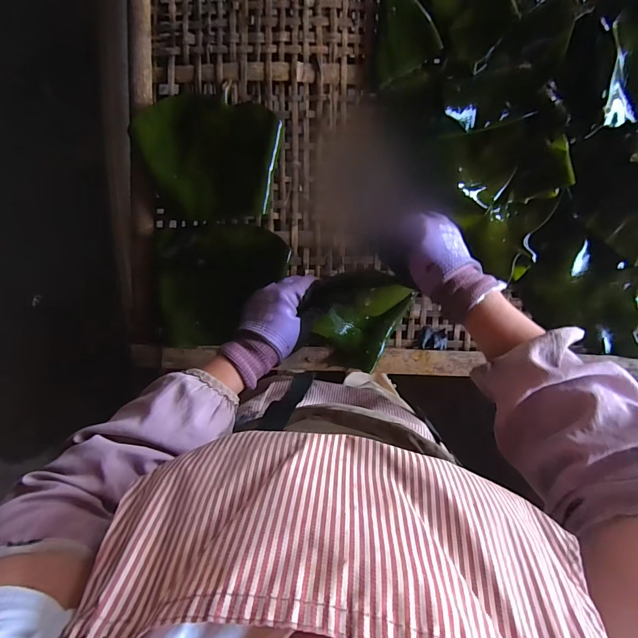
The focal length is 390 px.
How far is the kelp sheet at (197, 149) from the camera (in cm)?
54.6
